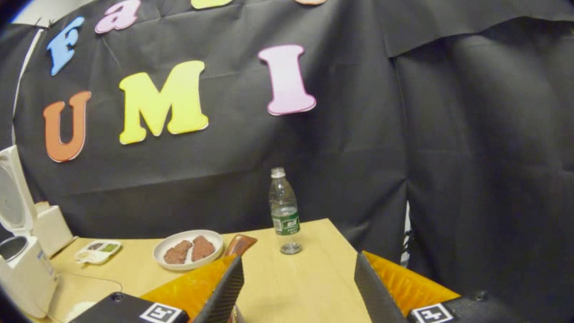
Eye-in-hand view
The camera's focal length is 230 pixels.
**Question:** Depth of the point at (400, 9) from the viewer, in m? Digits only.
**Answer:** 0.644

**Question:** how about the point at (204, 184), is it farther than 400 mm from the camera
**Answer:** Yes

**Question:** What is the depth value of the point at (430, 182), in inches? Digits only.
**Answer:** 27.8

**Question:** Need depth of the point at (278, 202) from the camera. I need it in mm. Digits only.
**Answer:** 492

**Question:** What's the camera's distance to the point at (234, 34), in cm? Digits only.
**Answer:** 74.2

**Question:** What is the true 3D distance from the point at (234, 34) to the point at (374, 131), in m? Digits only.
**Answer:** 0.694

